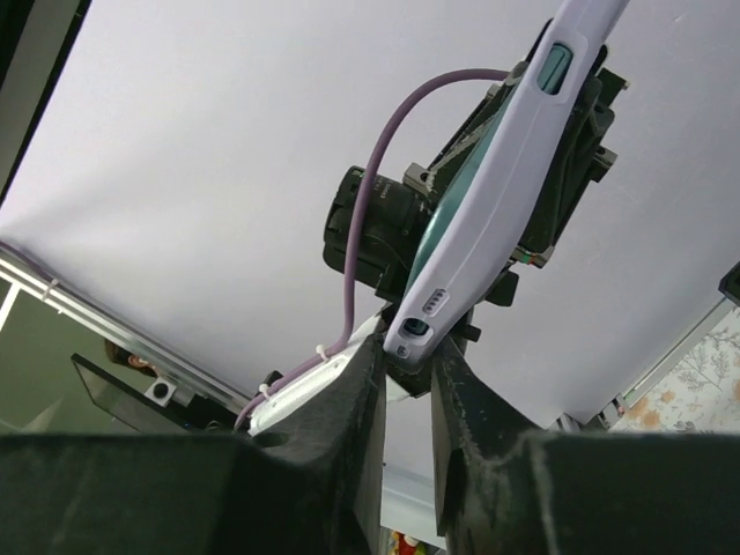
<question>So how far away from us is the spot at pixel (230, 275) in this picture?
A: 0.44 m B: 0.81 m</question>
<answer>B</answer>
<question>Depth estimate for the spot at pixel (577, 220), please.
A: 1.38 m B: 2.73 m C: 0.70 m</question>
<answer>C</answer>
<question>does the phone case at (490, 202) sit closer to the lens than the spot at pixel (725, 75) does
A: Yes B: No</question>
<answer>A</answer>
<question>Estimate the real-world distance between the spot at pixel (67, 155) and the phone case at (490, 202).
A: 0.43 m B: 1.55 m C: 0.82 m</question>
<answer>C</answer>
